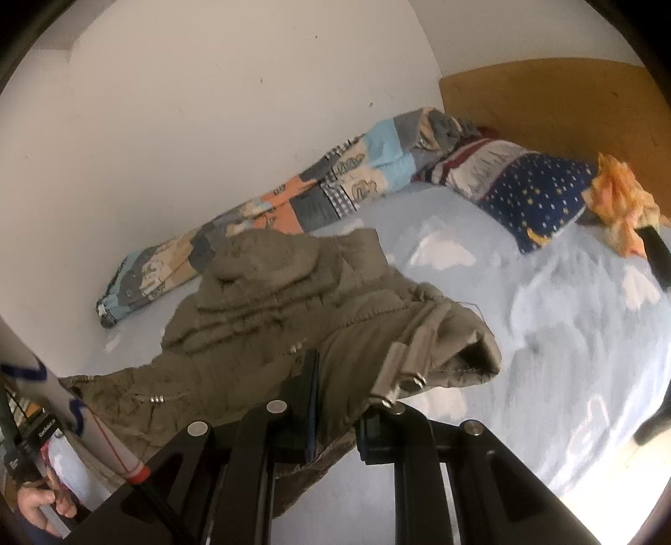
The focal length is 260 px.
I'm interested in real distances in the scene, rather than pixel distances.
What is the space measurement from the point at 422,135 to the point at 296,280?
0.661 meters

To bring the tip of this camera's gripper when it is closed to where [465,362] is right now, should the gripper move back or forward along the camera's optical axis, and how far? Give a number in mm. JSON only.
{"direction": "back", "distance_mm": 28}

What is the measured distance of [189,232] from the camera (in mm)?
1042

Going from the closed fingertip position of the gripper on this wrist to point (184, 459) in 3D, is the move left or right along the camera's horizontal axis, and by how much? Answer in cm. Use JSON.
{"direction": "left", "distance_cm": 4.0}

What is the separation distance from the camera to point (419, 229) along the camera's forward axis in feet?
1.888

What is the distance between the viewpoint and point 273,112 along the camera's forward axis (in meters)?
1.023

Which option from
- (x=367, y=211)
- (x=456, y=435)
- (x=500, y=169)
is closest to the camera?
(x=456, y=435)

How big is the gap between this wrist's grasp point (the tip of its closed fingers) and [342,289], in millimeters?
294

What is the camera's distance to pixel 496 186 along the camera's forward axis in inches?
21.16

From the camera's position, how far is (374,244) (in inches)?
19.77

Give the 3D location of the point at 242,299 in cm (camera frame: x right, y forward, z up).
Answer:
(-15.1, 42.8, -1.8)

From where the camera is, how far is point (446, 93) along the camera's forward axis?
0.953 metres

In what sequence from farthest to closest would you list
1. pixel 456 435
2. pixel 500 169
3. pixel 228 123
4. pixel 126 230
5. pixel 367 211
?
pixel 126 230 → pixel 228 123 → pixel 367 211 → pixel 500 169 → pixel 456 435

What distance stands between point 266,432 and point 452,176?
0.864m

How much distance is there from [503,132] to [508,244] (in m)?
0.689

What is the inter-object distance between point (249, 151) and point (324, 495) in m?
1.343

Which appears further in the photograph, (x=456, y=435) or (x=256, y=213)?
(x=256, y=213)

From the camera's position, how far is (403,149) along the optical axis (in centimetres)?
72.8

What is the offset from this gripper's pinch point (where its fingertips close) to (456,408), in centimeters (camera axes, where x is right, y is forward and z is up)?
(13.7, 10.6, -9.5)

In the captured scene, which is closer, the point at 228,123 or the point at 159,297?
the point at 159,297

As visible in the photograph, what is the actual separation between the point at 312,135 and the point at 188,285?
900mm

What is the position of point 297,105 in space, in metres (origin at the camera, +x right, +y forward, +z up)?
(-0.161, 1.014, 0.890)

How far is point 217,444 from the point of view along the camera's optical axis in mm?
62

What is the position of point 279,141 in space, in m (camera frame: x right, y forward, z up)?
(-0.251, 1.108, 0.730)

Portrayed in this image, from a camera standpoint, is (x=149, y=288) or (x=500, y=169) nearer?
(x=500, y=169)

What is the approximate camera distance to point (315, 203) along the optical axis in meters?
0.799

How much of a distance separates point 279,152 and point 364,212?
668 millimetres
